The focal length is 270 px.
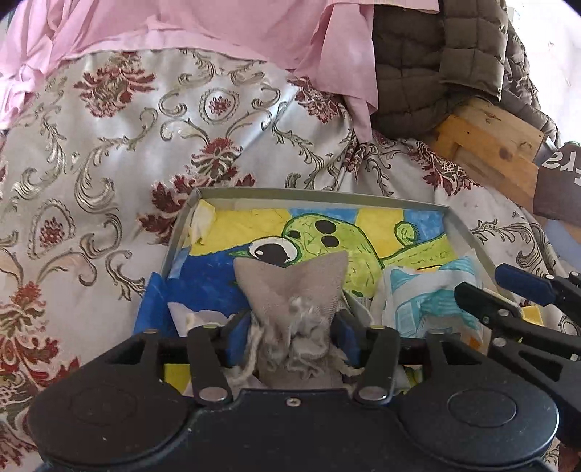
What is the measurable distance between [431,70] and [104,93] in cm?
63.7

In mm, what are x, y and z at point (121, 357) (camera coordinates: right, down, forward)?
(-58, 36, 73)

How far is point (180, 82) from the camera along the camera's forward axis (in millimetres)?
355

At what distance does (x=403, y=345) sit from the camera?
90 mm

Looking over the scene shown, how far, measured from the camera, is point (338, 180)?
0.414 meters

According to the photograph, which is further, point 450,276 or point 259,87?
point 259,87

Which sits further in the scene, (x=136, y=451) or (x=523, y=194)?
(x=523, y=194)

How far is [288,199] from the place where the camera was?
331 millimetres

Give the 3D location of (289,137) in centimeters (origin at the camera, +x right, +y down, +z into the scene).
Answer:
(-0.7, -17.2, 38.7)

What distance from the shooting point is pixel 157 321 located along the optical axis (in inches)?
6.94

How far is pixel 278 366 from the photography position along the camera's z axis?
138 mm

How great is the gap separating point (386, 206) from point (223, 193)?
21.5cm

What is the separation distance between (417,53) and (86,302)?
0.733 meters

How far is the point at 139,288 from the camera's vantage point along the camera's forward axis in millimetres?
219

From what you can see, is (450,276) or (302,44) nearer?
(450,276)

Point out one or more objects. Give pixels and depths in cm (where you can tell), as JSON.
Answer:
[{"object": "grey tray", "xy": [320, 194], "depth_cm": 33.5}, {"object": "pack", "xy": [428, 294], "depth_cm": 17.1}, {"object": "grey drawstring pouch", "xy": [290, 286]}]

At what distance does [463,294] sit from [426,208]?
243 millimetres

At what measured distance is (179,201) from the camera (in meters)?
0.305
